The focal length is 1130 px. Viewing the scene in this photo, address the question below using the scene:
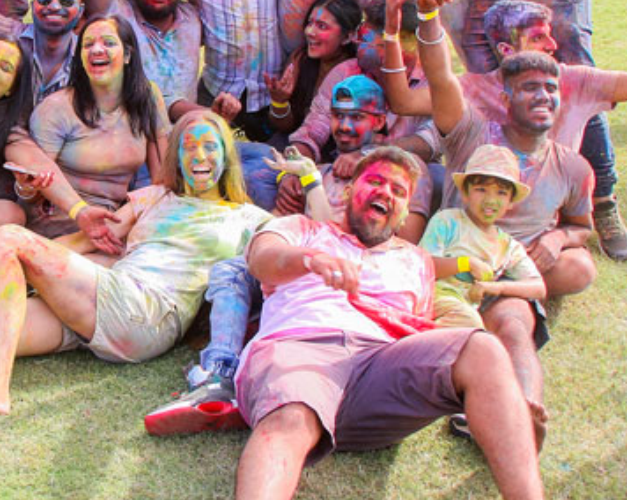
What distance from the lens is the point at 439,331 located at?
11.3 feet

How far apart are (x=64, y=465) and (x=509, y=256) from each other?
175 centimetres

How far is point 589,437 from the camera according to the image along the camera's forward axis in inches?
152

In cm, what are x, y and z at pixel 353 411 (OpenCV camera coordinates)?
(11, 47, 344)

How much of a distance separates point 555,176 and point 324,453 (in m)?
1.71

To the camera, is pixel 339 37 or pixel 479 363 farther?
pixel 339 37

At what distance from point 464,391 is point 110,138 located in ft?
6.84

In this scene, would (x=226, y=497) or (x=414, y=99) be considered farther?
(x=414, y=99)

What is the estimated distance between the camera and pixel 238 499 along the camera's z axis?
3.09 meters

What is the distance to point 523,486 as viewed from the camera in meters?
3.21

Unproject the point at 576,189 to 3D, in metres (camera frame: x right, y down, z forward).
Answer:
(1.03, -0.24, 4.56)

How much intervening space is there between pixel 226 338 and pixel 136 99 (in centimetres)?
133

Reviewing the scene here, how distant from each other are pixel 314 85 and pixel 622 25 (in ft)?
13.4

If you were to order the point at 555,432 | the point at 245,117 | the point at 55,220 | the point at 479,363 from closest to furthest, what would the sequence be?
the point at 479,363 → the point at 555,432 → the point at 55,220 → the point at 245,117

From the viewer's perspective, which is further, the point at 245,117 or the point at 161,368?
the point at 245,117

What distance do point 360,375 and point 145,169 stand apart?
71.3 inches

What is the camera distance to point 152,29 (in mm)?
5353

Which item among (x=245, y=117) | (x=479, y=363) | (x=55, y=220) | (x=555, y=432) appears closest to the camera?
(x=479, y=363)

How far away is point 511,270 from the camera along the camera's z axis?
4.20 metres

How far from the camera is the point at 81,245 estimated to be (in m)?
4.44

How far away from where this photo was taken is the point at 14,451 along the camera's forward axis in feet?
11.6

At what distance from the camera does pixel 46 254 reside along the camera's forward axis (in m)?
3.90

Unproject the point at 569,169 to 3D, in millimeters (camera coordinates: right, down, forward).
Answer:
(997, -318, 4546)
